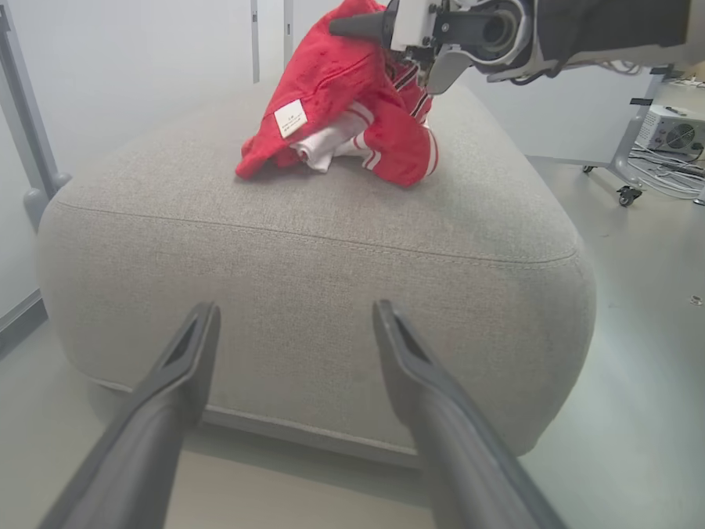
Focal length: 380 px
Tell me how far it is between the grey seat at 311,244 and pixel 570,451. I need it in cm. Round it.
=> 50 centimetres
Tell me how far it is between pixel 687,138 and pixel 491,281. I need it in cm. Round it.
=> 198 centimetres
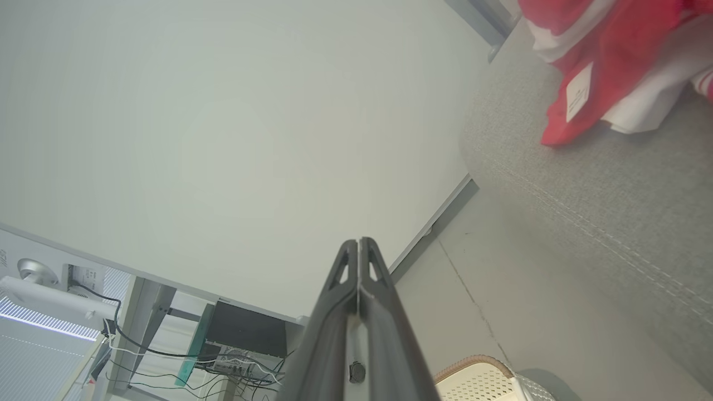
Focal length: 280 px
Tell me how far it is between pixel 573,327 and pixel 325,182. I need it in cm. Round it.
=> 59 centimetres
Tell me how far it is between the seat at 601,190 and pixel 120,21. I need it in cm. Round it.
=> 77 centimetres
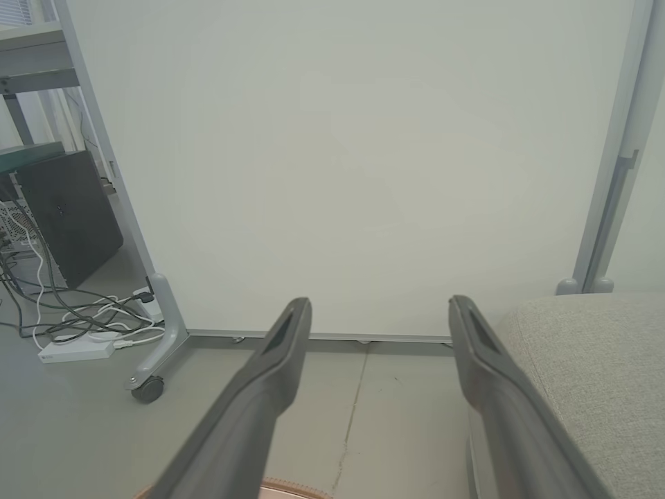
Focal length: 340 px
Tell me how far it is between pixel 662,375 and pixel 519,119. I need it in cm. Round it.
=> 47 centimetres
Tell me how far it is between pixel 213,300 and pixel 85,451. I need it in cm. Round it.
=> 39 centimetres
